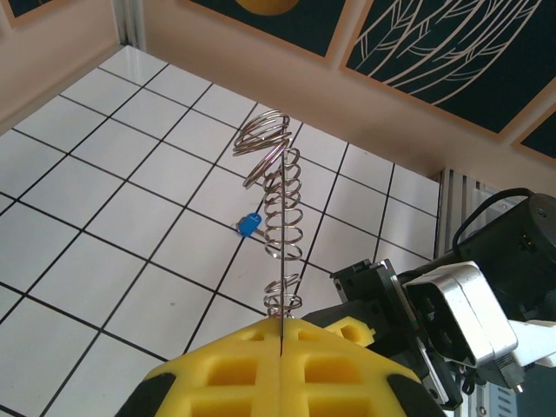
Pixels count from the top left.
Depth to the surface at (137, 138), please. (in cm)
57 cm
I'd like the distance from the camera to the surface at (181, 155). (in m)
0.58 m
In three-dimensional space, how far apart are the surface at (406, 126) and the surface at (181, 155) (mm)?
439 mm
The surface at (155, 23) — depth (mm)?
713 mm
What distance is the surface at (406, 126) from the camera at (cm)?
68 cm
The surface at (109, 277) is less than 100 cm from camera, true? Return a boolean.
True
